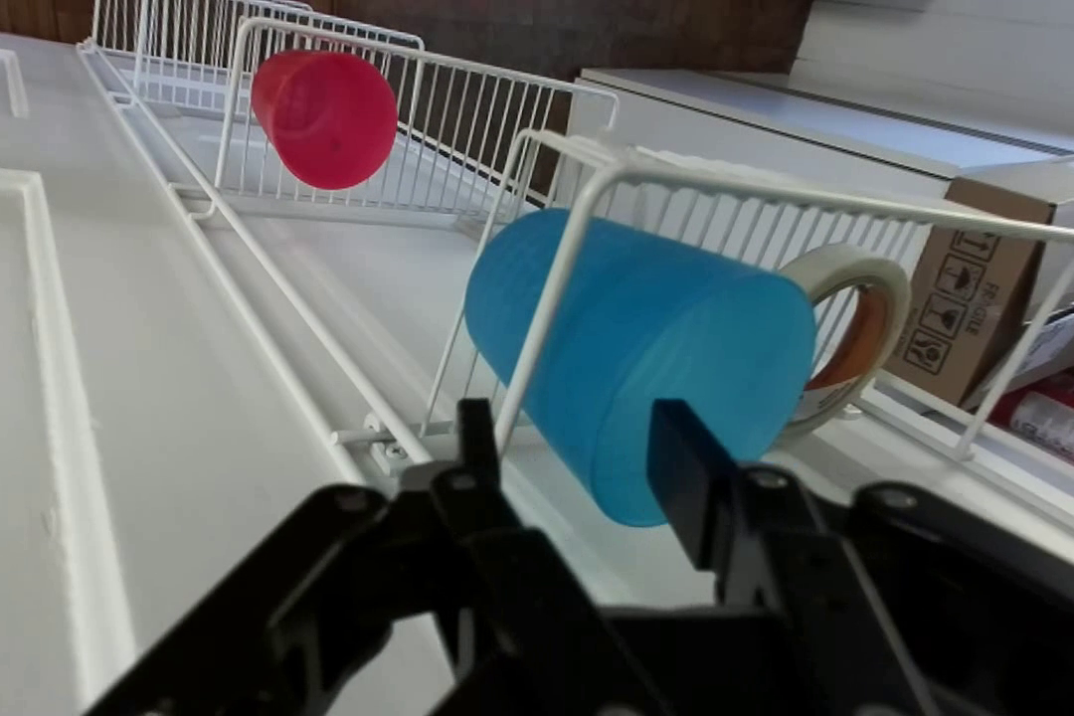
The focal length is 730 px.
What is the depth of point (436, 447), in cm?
26.1
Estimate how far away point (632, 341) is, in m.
0.175
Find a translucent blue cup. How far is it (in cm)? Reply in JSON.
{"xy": [682, 324], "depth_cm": 17.3}
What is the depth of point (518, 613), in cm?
8.7
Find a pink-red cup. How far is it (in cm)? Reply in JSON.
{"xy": [324, 105], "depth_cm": 42.5}
